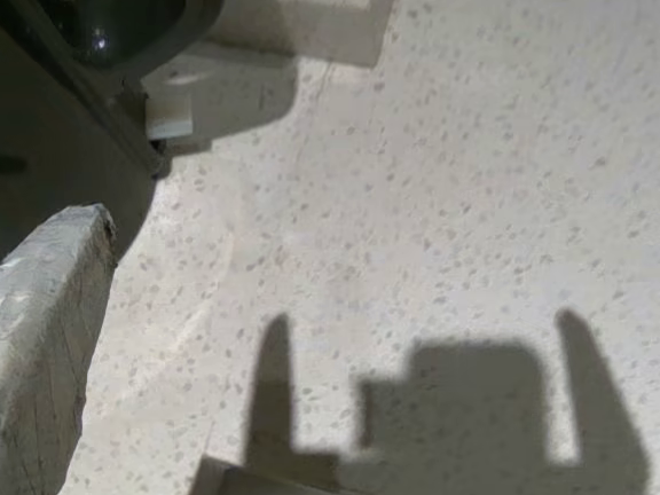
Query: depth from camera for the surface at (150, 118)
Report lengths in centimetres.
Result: 31.1
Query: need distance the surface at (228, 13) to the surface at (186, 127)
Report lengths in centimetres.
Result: 5.4
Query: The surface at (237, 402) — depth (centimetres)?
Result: 28.0
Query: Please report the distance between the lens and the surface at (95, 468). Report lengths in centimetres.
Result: 27.6
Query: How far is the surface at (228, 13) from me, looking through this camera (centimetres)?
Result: 32.1
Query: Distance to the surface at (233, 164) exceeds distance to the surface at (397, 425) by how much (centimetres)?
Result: 4.7
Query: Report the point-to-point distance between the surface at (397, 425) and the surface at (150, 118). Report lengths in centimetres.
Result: 16.0
